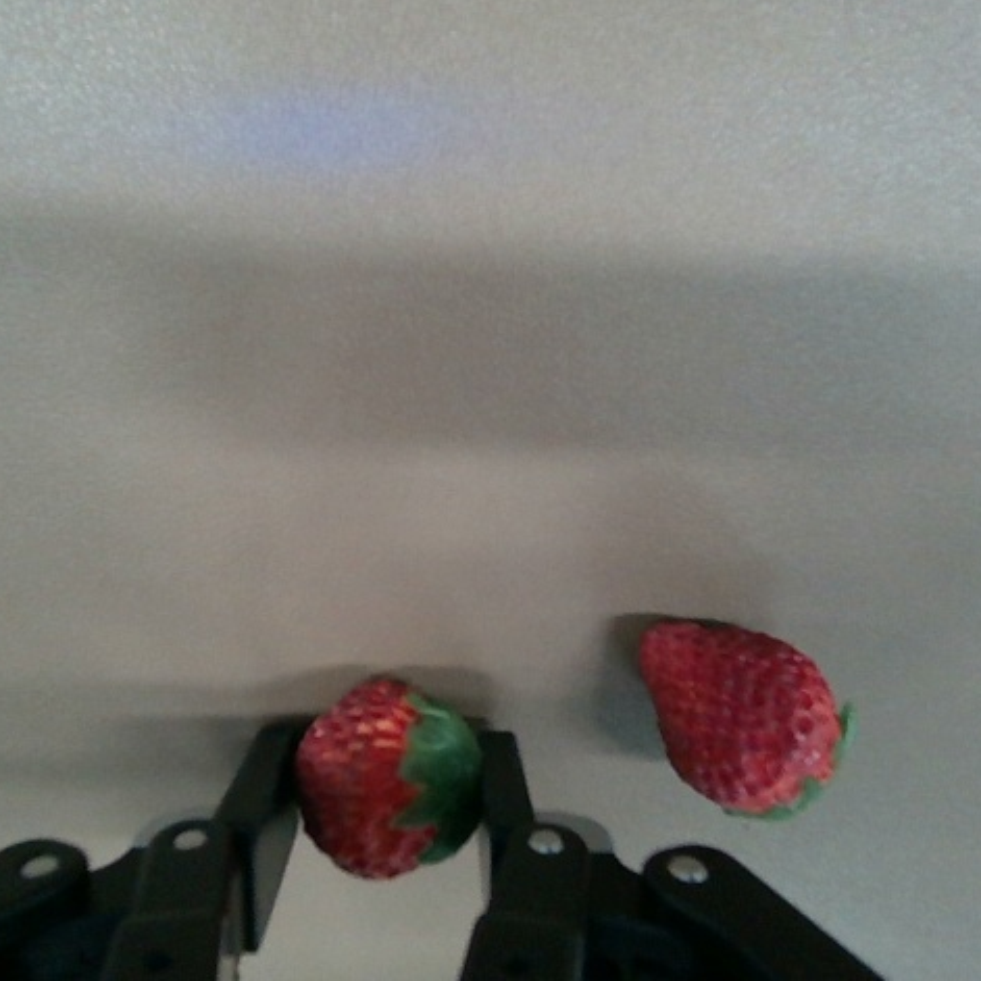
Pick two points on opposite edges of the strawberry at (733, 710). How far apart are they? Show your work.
Physical size ≈ 3.0 cm
Edge pixels: (686, 780), (781, 641)
Apparent size = √((781 - 686)² + (780 - 641)²) = 168 px
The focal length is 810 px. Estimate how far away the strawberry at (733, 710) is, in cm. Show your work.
Distance = focal length · physical size / apparent size = 810 · 3.0 / 168 = 14.5 cm
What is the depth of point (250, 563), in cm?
14.2
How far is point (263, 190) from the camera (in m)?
0.12
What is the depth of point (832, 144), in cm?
12.4
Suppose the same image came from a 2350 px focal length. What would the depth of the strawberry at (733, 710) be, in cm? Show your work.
Distance = focal length · physical size / apparent size = 2350 · 3.0 / 168 = 42.0 cm
